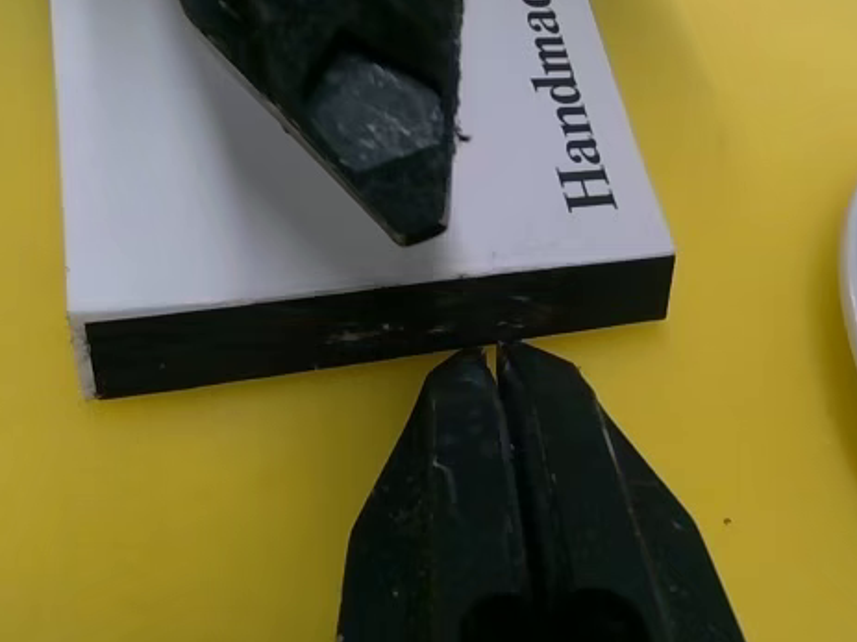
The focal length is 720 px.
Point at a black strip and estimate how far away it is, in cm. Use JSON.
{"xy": [143, 356], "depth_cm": 8.8}
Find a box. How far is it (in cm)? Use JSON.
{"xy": [224, 263], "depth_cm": 9.0}
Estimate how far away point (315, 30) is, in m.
0.070
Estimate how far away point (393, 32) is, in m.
0.071
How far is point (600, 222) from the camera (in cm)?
10.6
